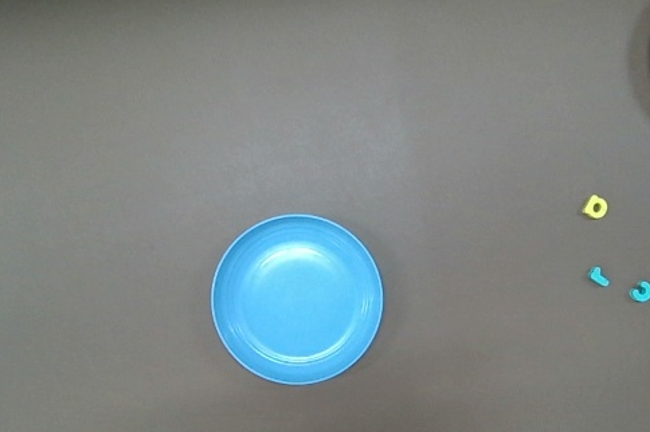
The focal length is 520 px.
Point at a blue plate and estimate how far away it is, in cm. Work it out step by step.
Pixel: (296, 291)
Opposite edges: (211, 299), (382, 299)
Apparent size = 382 - 211 = 171 px
True size: about 19.7 cm
Depth = focal length * true size / apparent size = 520 * 19.7 / 171 = 59.9 cm
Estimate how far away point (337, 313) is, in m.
0.619
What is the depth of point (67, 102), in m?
0.602
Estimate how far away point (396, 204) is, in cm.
62.3
